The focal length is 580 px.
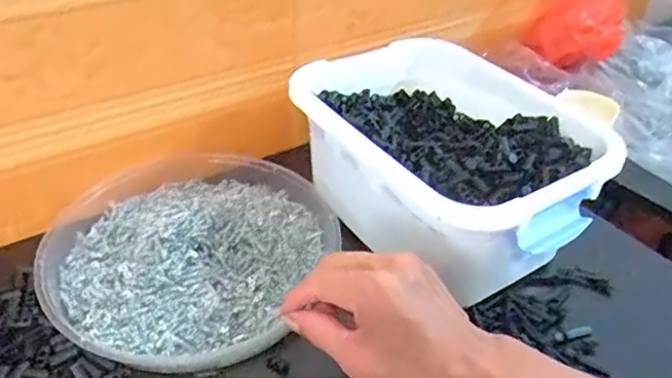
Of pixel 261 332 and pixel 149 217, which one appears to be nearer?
pixel 261 332

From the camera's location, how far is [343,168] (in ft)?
1.62

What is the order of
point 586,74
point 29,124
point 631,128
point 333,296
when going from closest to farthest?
1. point 333,296
2. point 29,124
3. point 631,128
4. point 586,74

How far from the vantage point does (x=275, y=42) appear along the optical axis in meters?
0.59

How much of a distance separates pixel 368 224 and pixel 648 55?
0.52 meters

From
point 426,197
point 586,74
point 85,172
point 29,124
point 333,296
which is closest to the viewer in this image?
point 333,296

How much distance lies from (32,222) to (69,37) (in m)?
0.18

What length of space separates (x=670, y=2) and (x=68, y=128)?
2.740ft

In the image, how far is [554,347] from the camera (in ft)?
1.47

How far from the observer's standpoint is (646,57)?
2.556ft

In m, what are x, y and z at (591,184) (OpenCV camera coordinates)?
(0.190, -0.003, 0.435)

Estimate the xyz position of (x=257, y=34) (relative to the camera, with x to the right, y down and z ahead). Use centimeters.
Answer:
(-7.8, -15.3, 57.8)

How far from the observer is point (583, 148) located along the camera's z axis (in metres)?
0.48

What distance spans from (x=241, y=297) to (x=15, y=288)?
0.18m

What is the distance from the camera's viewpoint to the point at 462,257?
431 millimetres

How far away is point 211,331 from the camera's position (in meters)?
0.43

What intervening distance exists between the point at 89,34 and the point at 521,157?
1.238 ft

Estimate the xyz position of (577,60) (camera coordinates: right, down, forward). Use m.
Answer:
(0.327, -0.174, 0.788)

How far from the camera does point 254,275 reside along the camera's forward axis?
0.47 meters

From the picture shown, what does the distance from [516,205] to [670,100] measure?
1.451ft

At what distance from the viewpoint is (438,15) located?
807mm

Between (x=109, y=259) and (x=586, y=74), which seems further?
(x=586, y=74)

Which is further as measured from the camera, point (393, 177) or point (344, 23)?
point (344, 23)
